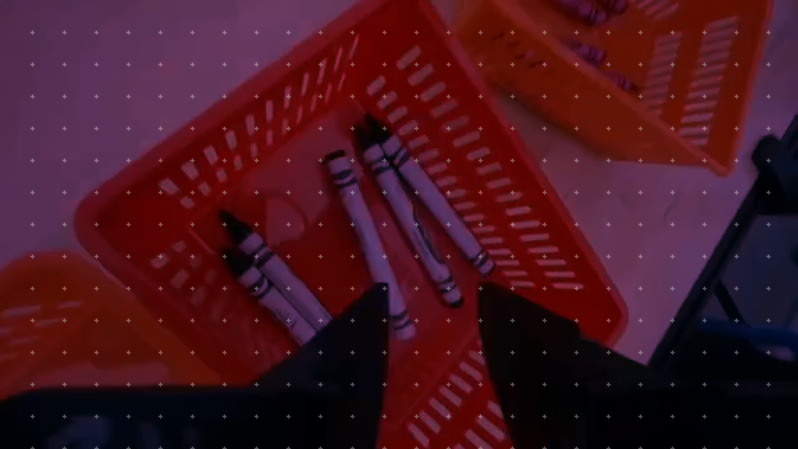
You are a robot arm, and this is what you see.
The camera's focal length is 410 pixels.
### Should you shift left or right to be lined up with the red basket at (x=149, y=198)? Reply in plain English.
Left, judging by the image.

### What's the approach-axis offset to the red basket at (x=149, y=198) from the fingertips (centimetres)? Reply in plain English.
That'd be 0.5 cm.

